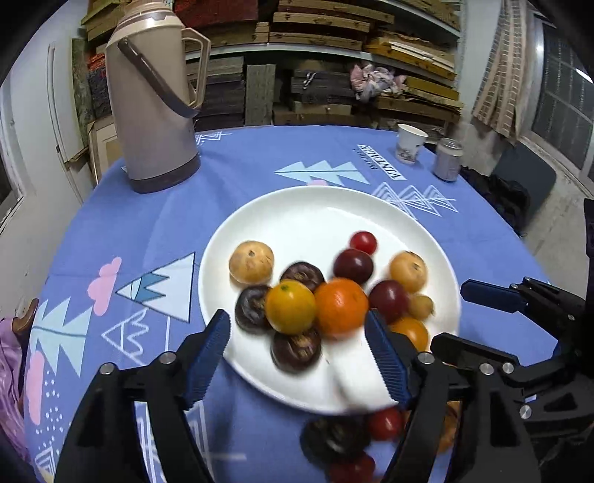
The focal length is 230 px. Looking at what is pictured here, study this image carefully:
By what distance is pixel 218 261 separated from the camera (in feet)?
0.695

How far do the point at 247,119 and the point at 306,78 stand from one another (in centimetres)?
42.8

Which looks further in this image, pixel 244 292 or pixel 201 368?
pixel 244 292

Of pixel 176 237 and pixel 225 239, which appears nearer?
pixel 225 239

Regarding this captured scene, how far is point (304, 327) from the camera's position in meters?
0.158

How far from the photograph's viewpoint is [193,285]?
22.2 cm

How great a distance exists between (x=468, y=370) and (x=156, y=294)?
0.266 m

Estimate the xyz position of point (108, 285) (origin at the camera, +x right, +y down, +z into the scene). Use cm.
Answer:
(-23.5, 4.0, 20.8)

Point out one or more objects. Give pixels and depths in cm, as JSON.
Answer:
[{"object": "white plate", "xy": [304, 219], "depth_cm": 28.0}, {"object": "dark red plum", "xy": [389, 301], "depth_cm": 17.5}, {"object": "tall beige thermos", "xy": [156, 100], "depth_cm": 24.1}, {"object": "can", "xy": [449, 159], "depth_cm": 39.1}, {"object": "paper cup", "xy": [410, 143], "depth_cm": 42.8}, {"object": "yellow-orange fruit", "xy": [290, 306], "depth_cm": 14.9}]

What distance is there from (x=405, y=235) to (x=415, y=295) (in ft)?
0.312

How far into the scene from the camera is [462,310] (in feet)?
0.696

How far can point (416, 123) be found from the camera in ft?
3.923

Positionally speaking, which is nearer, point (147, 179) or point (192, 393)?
point (192, 393)

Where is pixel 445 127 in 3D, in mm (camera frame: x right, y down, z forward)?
(1127, -958, 1275)

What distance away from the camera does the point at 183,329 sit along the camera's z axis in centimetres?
18.8

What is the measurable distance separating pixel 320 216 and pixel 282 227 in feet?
0.172

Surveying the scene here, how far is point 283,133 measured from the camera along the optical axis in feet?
1.721

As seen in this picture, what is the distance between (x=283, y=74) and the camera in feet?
3.760
